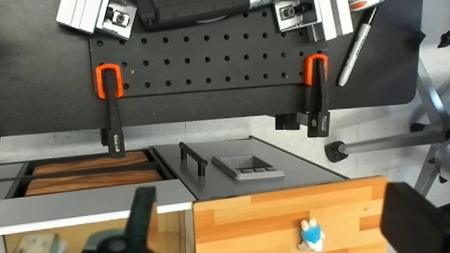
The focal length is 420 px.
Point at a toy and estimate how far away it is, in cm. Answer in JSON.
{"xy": [313, 236], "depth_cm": 79.3}
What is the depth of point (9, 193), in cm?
90.1
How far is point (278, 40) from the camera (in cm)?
53.3
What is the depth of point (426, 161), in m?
1.092
